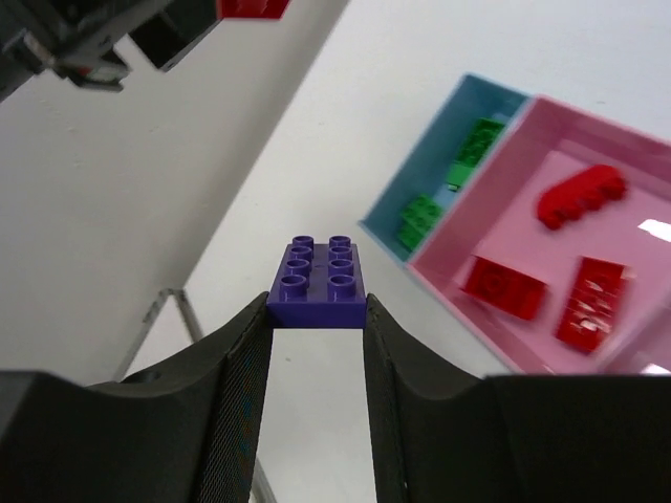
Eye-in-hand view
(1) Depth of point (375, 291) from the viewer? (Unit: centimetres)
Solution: 46.0 cm.
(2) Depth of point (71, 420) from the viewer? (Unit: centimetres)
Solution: 4.0 cm.
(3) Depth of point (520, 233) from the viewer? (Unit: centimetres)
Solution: 35.9 cm.
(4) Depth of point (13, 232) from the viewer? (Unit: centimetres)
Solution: 62.1 cm.
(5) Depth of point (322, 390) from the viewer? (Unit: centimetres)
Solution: 47.6 cm.
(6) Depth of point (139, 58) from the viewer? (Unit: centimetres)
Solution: 58.0 cm.
